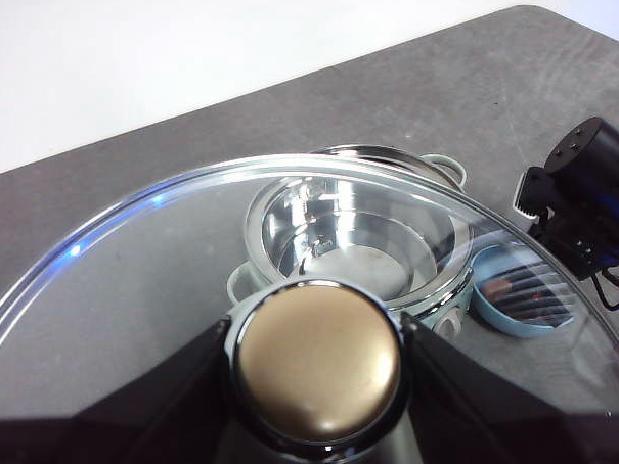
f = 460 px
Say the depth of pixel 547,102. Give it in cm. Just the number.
81.7

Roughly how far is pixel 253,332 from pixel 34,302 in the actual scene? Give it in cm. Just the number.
10.9

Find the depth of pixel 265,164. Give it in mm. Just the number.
198

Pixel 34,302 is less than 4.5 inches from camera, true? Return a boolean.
false

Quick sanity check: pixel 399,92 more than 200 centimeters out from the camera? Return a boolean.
false

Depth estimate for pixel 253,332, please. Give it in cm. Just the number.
10.3

